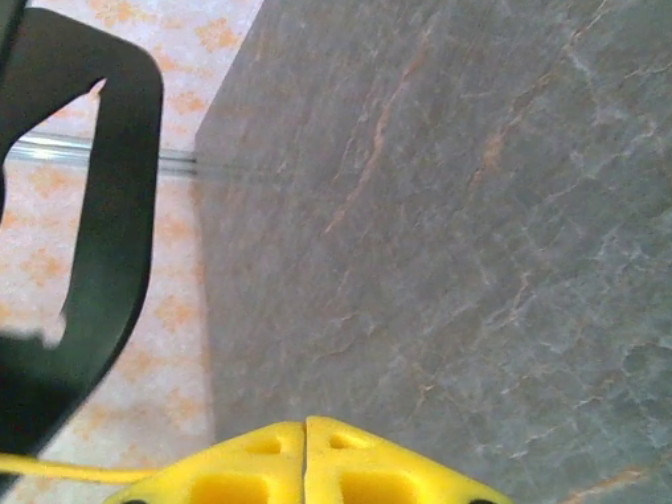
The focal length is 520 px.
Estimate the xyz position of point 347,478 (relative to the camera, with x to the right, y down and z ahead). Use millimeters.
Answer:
(1, 31, 71)

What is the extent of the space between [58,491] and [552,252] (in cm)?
67.1

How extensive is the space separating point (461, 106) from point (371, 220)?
0.111 metres

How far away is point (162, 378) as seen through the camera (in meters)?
0.751

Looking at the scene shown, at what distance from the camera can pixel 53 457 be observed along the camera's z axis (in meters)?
0.648

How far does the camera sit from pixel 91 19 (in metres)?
0.583

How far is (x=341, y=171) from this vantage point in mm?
429

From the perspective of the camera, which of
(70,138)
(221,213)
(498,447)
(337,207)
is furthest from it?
(70,138)

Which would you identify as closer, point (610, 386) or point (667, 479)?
point (667, 479)

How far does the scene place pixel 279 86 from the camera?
54.4 cm

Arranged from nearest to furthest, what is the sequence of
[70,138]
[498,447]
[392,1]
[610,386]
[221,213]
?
[610,386] < [498,447] < [392,1] < [221,213] < [70,138]

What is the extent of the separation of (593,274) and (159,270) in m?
0.694

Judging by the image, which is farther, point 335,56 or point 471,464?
point 335,56

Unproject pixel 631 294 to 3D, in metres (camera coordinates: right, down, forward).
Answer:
(0.124, 0.018, 0.222)

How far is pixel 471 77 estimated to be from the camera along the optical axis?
306 millimetres

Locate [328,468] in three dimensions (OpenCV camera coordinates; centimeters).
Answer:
(-0.1, 3.0, 7.2)

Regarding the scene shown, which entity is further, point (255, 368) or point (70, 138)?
point (70, 138)

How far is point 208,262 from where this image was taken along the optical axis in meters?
0.738

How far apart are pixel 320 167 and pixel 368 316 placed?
0.148 m

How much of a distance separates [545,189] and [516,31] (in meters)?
0.090

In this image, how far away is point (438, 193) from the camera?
0.327 m

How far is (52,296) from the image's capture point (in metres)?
0.714

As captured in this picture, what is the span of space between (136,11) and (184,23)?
0.183 feet
